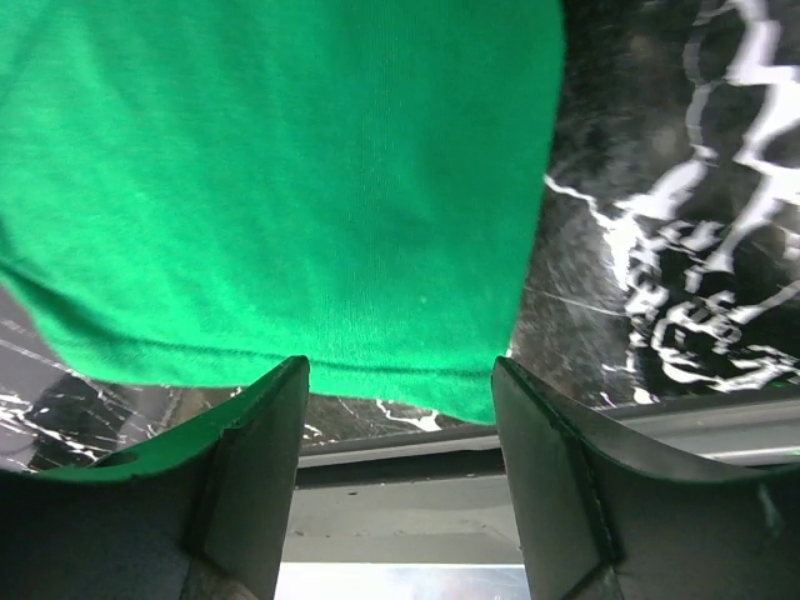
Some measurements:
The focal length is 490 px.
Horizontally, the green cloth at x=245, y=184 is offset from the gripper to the left.
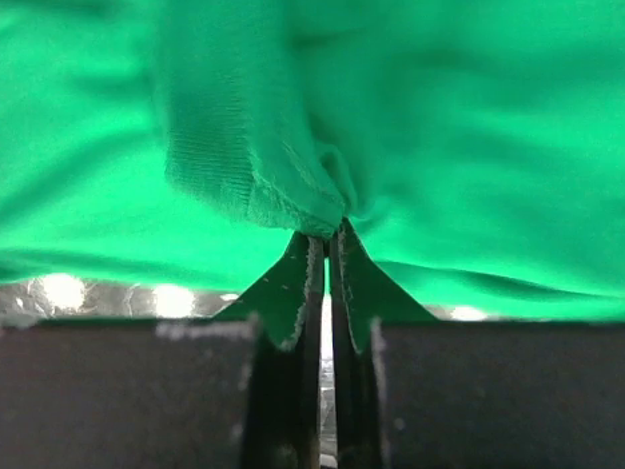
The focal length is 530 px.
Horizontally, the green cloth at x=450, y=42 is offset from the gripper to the right.
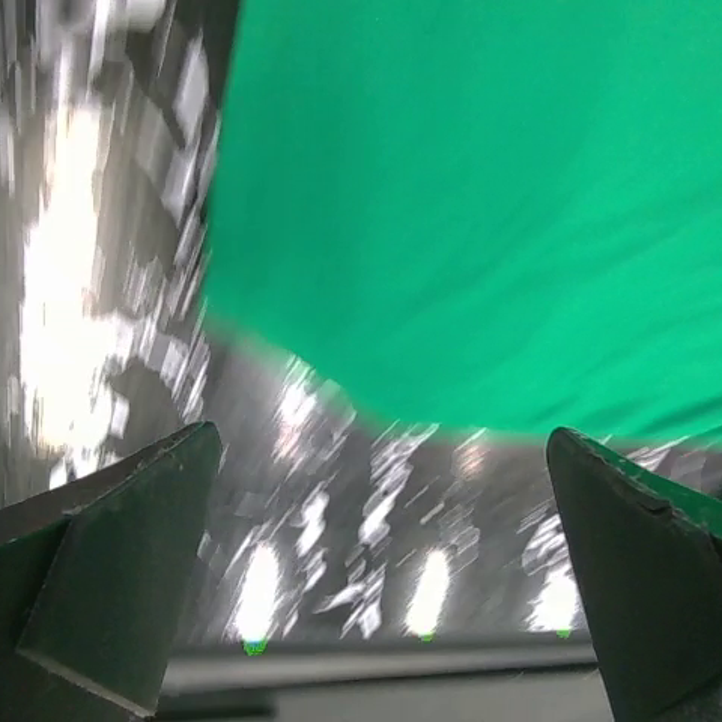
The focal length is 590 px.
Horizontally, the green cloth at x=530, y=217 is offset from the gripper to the right.
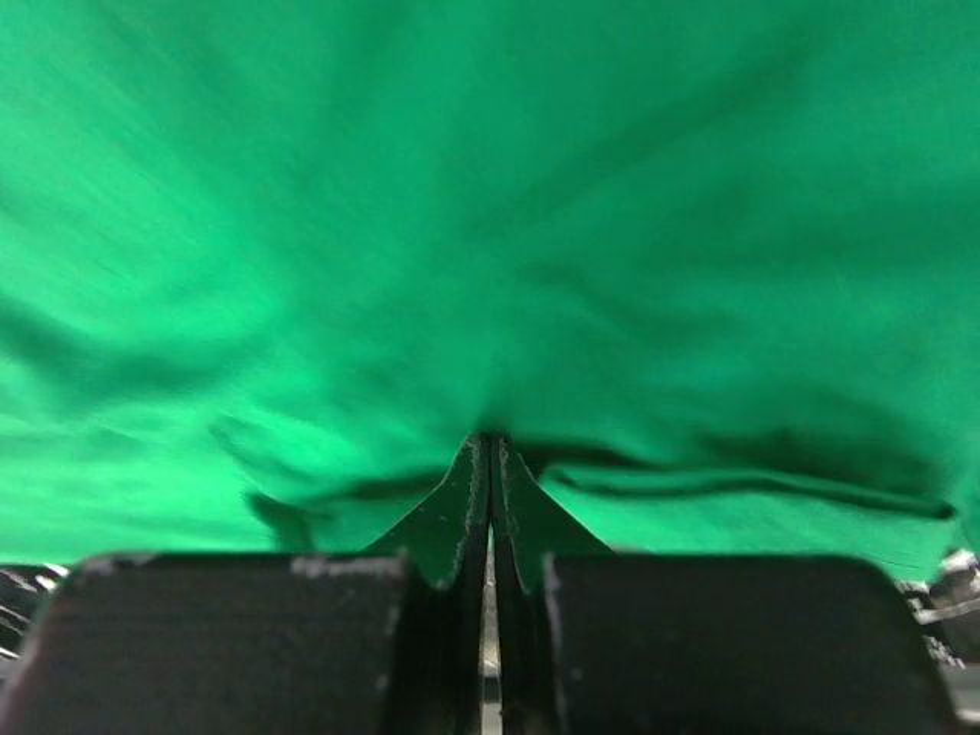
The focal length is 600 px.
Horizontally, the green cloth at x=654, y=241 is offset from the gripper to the right.
